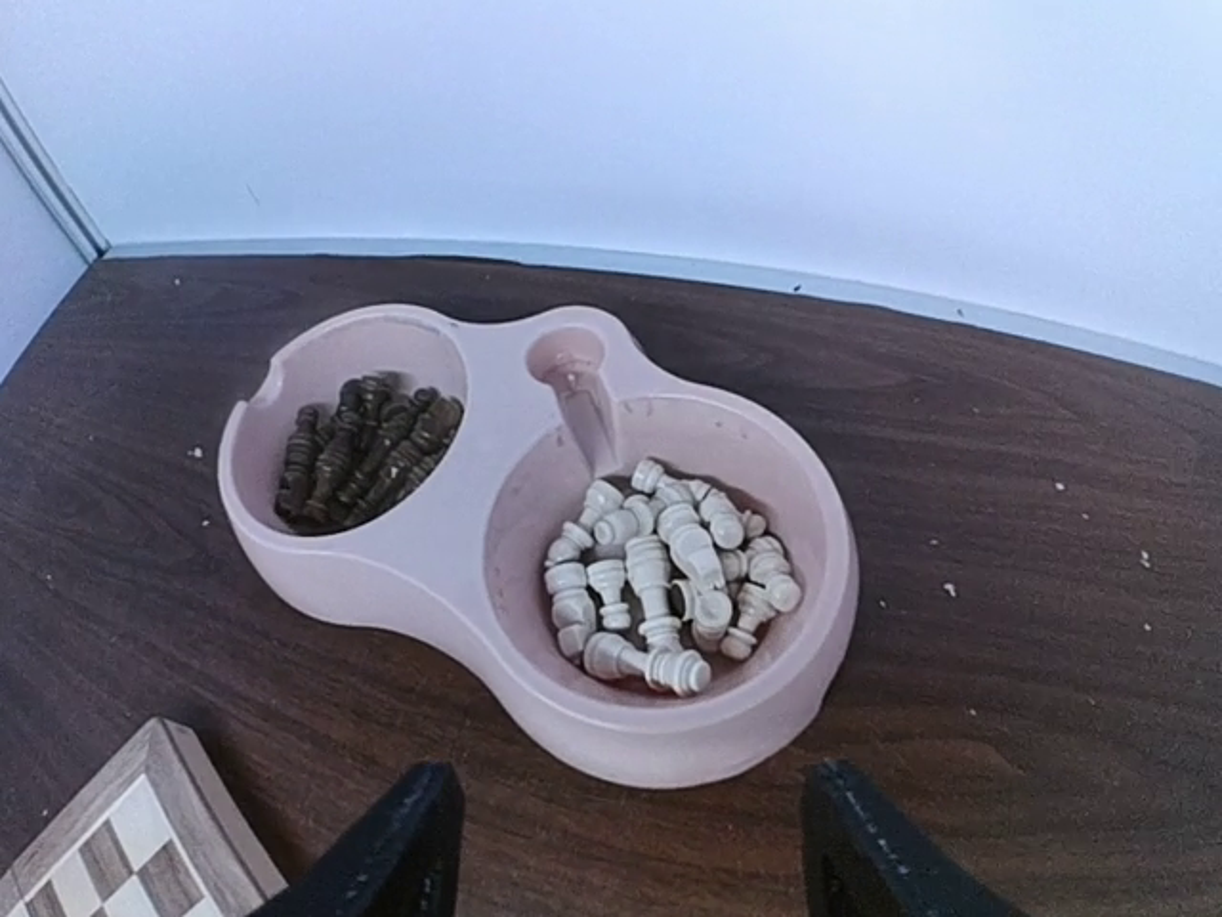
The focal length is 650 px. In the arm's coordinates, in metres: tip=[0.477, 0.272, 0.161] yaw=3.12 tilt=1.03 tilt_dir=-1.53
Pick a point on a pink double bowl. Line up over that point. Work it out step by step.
Pink double bowl: pixel (566, 400)
Going straight down, the gripper lands at: (677, 828)
Error right in the image ≈ -0.035 m
Error up in the image ≈ 0.165 m
Image right, in the arm's axes = (cos(yaw), sin(yaw)) = (cos(3.12), sin(3.12)) = (-1.000, 0.022)
Image up, in the arm's axes = (-sin(yaw), cos(yaw)) = (-0.022, -1.000)
Move = error right * image right + error up * image up = -0.035 * (-1.000, 0.022) + 0.165 * (-0.022, -1.000) = (0.031, -0.166) m
New position = tip + move = (0.477, 0.272) + (0.031, -0.166) = (0.508, 0.106) m
Length of the move = sqrt(0.031^2 + (-0.166)^2) = 0.169 m
Lined up before moving (within 0.02 m)? 0.169 >= 0.02, so no
